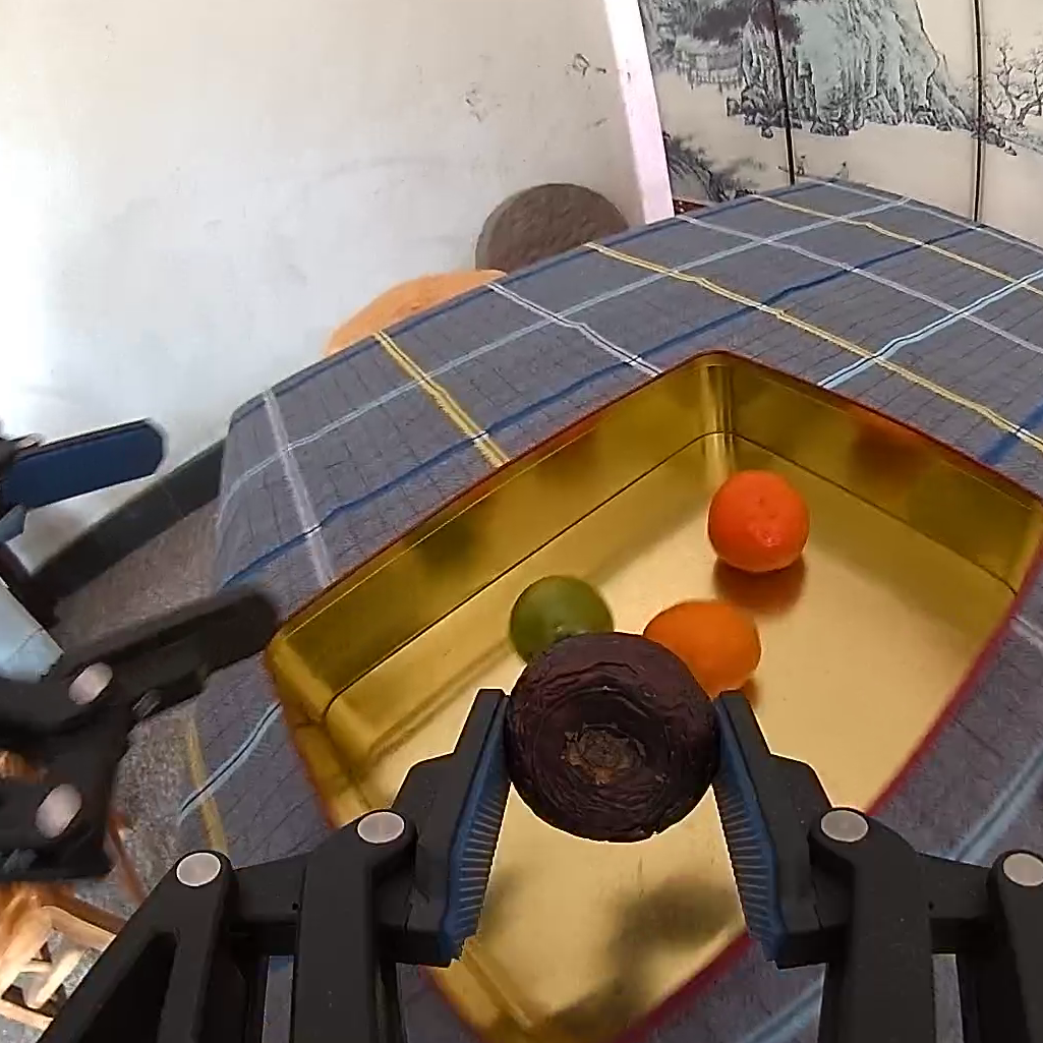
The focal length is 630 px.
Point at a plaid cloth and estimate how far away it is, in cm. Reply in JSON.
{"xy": [1006, 340], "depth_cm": 34.5}
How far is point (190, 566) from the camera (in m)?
1.326
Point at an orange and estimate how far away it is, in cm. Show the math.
Location: (757, 514)
Endpoints: (758, 471), (758, 572)
Size in the image = 572 − 471 = 101 px
Actual size ≈ 3.8 cm
Distance = focal length × actual size ÷ size in the image = 630 × 3.8 ÷ 101 = 23.7 cm
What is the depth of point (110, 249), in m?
1.030
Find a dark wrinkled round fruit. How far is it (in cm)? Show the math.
Location: (611, 726)
Endpoints: (505, 737), (716, 737)
Size in the image = 716 − 505 = 211 px
Actual size ≈ 3.7 cm
Distance = focal length × actual size ÷ size in the image = 630 × 3.7 ÷ 211 = 11.0 cm
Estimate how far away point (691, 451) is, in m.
0.304
